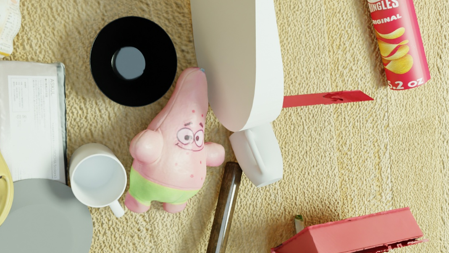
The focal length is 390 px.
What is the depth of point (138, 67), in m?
0.54
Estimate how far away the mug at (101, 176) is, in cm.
55.9
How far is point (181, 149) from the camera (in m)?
0.53
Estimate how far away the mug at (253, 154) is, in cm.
60.3
